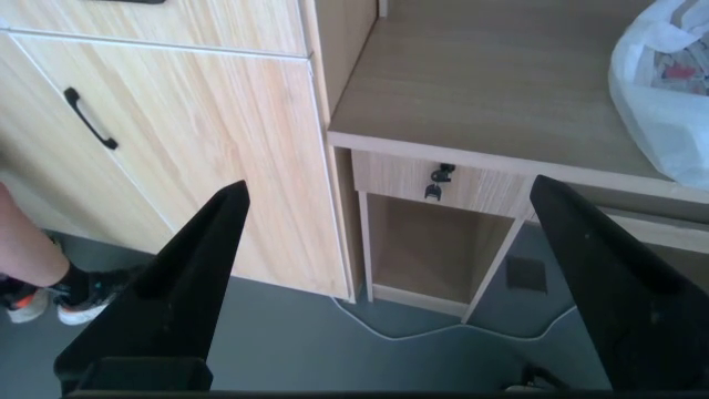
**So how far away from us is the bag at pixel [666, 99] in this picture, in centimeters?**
The camera is 41.2 cm from the bag at pixel [666, 99].

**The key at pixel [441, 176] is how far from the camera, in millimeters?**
524 mm.

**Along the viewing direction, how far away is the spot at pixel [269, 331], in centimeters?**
Depth: 105.4 cm.

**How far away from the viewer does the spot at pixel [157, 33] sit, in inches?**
About 17.8 in from the camera.

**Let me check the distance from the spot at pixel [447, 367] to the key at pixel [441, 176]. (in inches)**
26.2 in or so.

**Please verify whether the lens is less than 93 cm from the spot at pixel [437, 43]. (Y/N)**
Y.

